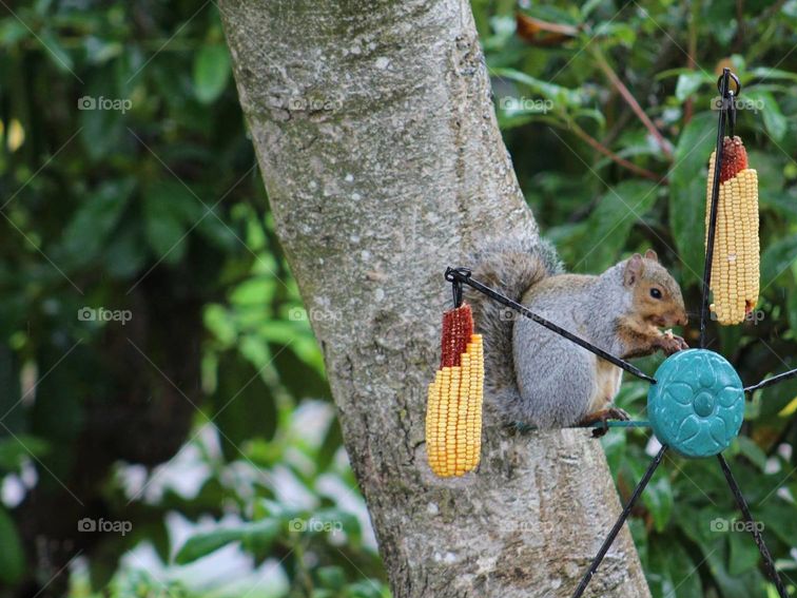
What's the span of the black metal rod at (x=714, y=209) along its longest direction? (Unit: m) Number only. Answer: 0.26
